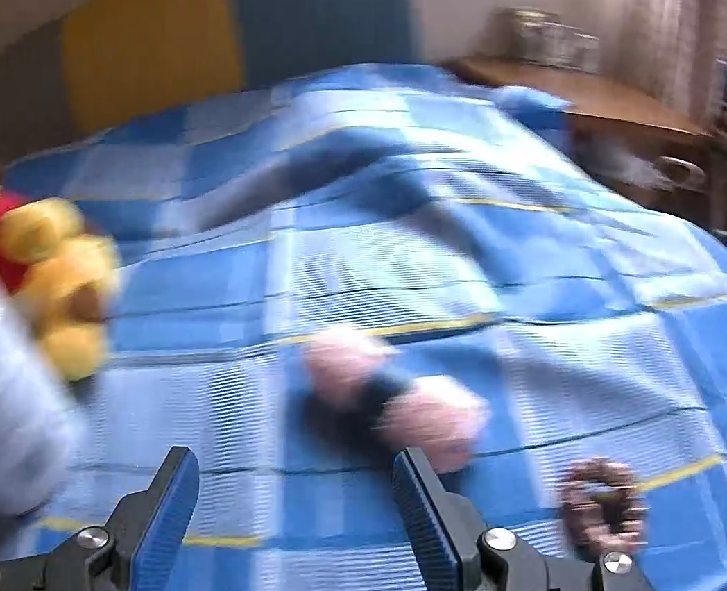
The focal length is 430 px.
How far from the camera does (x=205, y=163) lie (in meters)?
0.609

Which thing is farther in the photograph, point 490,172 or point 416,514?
point 490,172

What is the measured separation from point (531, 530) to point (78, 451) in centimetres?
31.3

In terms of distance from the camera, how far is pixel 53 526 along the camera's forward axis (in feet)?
0.647

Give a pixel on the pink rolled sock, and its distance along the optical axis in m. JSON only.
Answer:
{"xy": [395, 398], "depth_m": 0.249}

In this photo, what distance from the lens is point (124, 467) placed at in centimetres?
23.9

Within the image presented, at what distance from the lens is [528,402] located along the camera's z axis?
10.96 inches

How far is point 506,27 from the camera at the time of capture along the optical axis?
1.054 m

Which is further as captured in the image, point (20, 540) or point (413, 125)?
point (413, 125)

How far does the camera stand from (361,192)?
0.470m

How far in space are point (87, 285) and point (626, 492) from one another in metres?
0.410

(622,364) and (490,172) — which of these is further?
(490,172)

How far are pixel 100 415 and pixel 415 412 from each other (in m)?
0.231

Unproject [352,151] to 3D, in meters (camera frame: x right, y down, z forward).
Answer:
(-0.009, -0.173, 0.491)

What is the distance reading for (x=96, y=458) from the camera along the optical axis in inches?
9.54

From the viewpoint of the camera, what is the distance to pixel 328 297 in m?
0.359

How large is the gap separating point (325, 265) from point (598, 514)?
0.301m

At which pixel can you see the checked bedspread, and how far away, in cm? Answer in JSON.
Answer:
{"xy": [444, 245], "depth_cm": 40.8}

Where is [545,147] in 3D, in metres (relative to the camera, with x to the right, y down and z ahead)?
(0.310, -0.250, 0.640)
